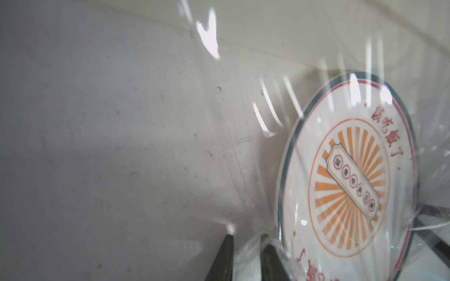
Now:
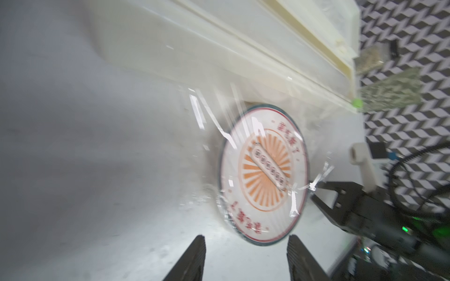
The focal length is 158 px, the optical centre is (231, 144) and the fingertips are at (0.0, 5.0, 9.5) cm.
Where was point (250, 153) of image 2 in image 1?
[327, 162]
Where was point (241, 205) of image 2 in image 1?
[311, 253]
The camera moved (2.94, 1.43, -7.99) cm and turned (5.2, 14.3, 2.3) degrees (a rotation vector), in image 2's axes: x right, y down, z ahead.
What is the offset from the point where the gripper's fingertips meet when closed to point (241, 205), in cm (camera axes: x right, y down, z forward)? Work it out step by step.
Match in image 1: (311, 253)
Lens distortion: small
With the camera's turn undone = (311, 253) rotated by (-5.2, -14.3, -2.3) degrees = (274, 261)
Disparity in y = 261 - 205 = 56 px
Pixels from centre = 261 - 144 = 117 px
Depth = (focal length * move down - pixels from centre * move ahead) / disparity = (158 * 1.43 - 117 * (-7.99)) / 56 = (225.94 - (-934.83)) / 56 = 1160.77 / 56 = 20.7 cm
Right of the camera: about 1.3 cm
Down from the camera: about 7.4 cm
Offset = (right, down, depth) - fingertips = (1.3, 7.4, 20.7) - (0.0, 5.0, 9.5) = (1.3, 2.4, 11.2) cm
Between the fingers? no
